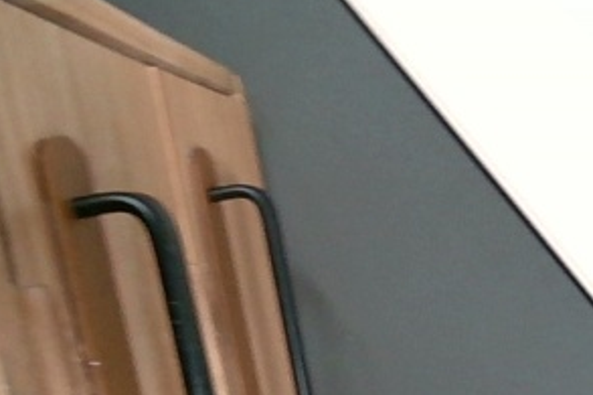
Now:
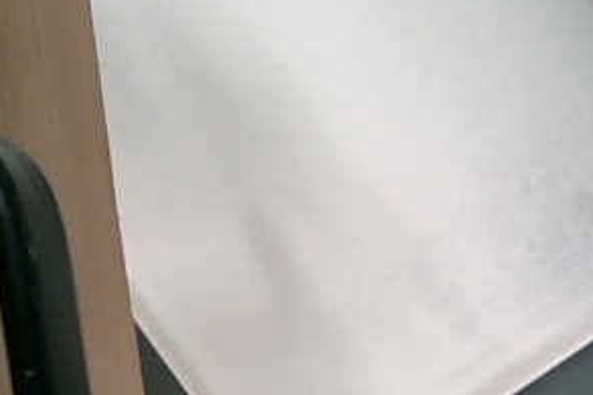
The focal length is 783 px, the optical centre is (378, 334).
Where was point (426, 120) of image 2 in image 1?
out of view
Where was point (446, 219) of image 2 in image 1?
out of view
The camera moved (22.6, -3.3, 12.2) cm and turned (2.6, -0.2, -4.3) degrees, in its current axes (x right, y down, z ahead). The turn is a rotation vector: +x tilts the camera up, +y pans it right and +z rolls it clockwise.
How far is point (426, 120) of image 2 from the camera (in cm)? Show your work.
Match in image 1: out of view, so can't triangulate
Estimated depth ≈ 36.4 cm
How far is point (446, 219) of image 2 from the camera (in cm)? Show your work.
Match in image 1: out of view, so can't triangulate
Estimated depth ≈ 36.9 cm
